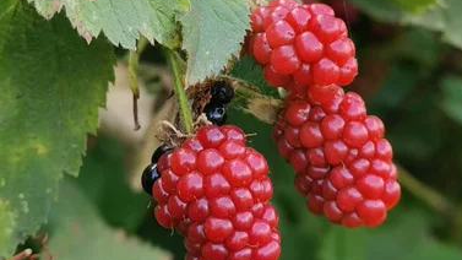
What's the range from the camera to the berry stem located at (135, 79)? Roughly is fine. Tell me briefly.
18 cm, roughly.
